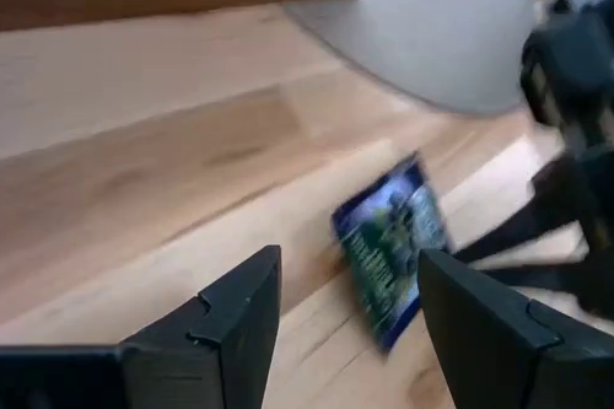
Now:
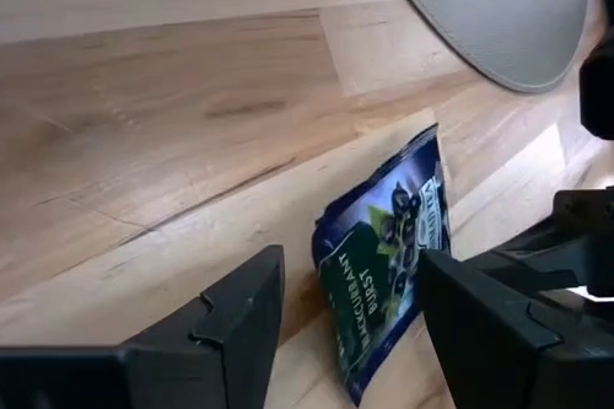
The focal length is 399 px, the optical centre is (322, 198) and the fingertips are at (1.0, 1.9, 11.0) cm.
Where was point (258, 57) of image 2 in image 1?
[238, 121]
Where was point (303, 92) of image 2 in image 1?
[275, 140]
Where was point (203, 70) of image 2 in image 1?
[201, 135]
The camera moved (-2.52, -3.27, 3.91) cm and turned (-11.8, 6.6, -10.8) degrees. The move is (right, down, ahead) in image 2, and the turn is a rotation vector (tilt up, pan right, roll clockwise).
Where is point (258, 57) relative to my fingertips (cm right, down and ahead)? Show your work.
In image 1: (238, 121)
Lens distortion: small
Corrected for the turn = (238, 121) rotated by (11.8, -6.6, 10.8) degrees = (207, 6)
Parallax in x = 207 - 258 = -51 px
Pixels from centre = 207 - 322 = -115 px
Depth = (focal length * move right - pixels from centre * move ahead) / parallax = (399 * (-2.52) - (-115) * 3.91) / (-51) = (-1005.48 - (-449.65)) / (-51) = -555.83 / (-51) = 10.9 cm
Right of the camera = (x - centre x) * depth / focal length = (258 - 322) * 10.9 / 399 = -1.7 cm
Down from the camera = (y - centre y) * depth / focal length = (57 - 198) * 10.9 / 399 = -3.9 cm
Offset = (right, down, depth) - fingertips = (-1.7, -3.9, 10.9) - (1.0, 1.9, 11.0) = (-2.7, -5.8, -0.1) cm
Between the fingers? no
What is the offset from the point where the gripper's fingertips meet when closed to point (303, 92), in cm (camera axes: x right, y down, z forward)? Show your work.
In image 1: (275, 140)
Lens distortion: small
Corrected for the turn = (275, 140) rotated by (11.8, -6.6, 10.8) degrees = (244, 37)
Parallax in x = 244 - 303 = -59 px
Pixels from centre = 244 - 322 = -78 px
Depth = (focal length * move right - pixels from centre * move ahead) / parallax = (399 * (-2.52) - (-78) * 3.91) / (-59) = (-1005.48 - (-304.98)) / (-59) = -700.5 / (-59) = 11.9 cm
Right of the camera = (x - centre x) * depth / focal length = (303 - 322) * 11.9 / 399 = -0.6 cm
Down from the camera = (y - centre y) * depth / focal length = (92 - 198) * 11.9 / 399 = -3.2 cm
Offset = (right, down, depth) - fingertips = (-0.6, -3.2, 11.9) - (1.0, 1.9, 11.0) = (-1.6, -5.1, 0.9) cm
Between the fingers? no
